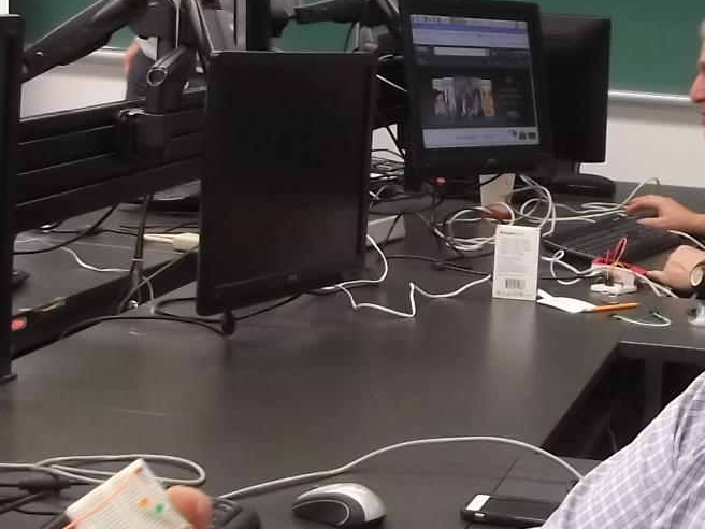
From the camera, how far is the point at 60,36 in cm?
299

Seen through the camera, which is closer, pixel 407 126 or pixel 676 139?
pixel 407 126

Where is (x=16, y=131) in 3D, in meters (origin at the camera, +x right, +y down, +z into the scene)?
(-0.33, -0.13, 1.77)

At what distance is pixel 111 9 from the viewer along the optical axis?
10.0 feet

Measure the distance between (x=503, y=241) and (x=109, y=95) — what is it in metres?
3.18

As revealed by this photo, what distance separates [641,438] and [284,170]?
1323 millimetres

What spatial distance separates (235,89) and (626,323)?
823mm

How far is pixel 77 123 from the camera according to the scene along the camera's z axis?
9.79ft

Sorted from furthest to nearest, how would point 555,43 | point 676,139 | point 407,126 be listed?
point 676,139, point 555,43, point 407,126

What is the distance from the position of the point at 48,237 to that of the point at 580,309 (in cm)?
103

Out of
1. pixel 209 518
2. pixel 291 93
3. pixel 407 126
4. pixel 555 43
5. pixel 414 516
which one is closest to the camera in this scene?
pixel 209 518

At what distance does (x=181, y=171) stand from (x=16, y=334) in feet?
2.82

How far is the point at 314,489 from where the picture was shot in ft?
6.16

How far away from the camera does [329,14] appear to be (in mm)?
3906

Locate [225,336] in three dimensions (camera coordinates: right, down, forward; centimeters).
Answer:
(-20, 11, 272)

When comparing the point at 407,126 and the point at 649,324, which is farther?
the point at 407,126

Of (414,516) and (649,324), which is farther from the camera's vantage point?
(649,324)

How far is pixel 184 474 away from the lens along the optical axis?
6.48 feet

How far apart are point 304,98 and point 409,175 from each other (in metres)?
0.92

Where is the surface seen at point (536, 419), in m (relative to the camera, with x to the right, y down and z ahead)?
(0.25, 0.21, 2.30)

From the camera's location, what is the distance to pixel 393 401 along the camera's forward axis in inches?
93.3

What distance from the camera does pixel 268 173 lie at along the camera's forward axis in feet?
8.93

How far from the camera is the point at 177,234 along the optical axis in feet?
11.2
